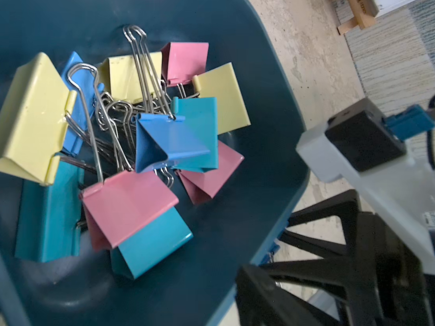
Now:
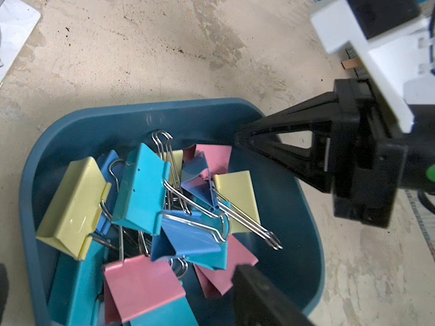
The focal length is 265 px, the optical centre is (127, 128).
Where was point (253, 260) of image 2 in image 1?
[239, 158]
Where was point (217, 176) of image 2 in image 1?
[196, 78]
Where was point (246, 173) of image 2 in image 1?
[228, 66]
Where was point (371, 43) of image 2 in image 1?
moved
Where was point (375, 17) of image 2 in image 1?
moved
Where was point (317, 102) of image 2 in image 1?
moved
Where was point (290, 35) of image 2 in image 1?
out of view
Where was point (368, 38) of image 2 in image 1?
moved
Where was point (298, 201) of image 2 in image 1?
[281, 91]
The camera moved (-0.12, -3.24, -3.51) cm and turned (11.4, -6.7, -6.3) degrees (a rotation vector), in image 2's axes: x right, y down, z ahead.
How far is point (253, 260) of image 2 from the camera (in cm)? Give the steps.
Same point in image 1: (239, 158)
Lens distortion: small, but non-square pixels can throw off triangulation
Depth by eye ≈ 22.7 cm
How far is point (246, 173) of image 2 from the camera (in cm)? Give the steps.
Same point in image 1: (228, 66)
Lens distortion: small, but non-square pixels can throw off triangulation
Depth by eye ≈ 24.0 cm
